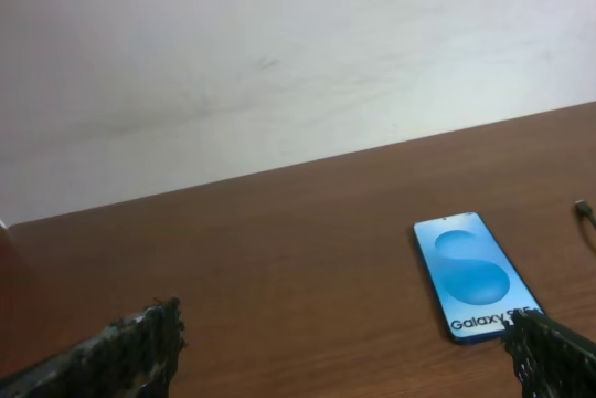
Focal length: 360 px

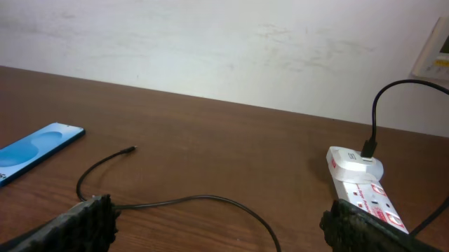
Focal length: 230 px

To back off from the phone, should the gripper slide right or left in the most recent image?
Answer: Right.
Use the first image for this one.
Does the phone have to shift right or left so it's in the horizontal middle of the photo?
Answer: Left.
